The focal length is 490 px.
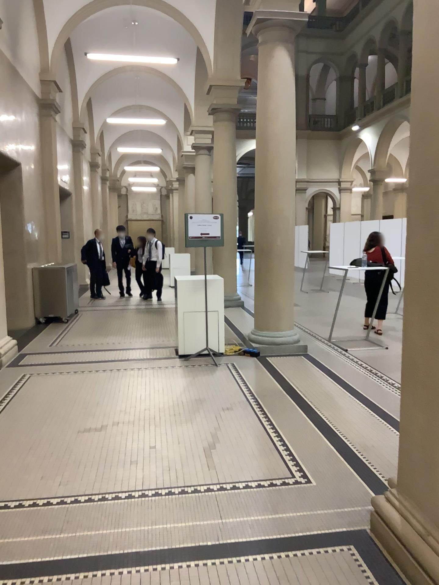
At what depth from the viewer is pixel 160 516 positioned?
2.68m

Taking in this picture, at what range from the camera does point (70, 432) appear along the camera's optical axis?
3.81 meters

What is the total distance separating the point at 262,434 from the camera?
376cm

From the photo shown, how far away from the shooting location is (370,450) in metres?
3.46

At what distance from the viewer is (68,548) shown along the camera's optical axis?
2.42m

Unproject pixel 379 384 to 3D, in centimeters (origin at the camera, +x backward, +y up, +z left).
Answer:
(-487, -98, -161)

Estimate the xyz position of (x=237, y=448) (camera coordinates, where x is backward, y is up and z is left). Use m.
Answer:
(-3.52, -1.17, -0.14)

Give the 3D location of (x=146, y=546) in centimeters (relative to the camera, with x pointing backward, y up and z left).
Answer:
(-244, -130, 36)

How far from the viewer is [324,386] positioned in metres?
4.86

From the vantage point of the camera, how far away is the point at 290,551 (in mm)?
2406

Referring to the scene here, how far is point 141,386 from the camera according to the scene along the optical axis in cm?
495

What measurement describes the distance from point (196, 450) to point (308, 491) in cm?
90

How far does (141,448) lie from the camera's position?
3.52 metres

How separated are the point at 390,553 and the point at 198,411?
2191 mm

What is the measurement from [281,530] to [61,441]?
186 centimetres
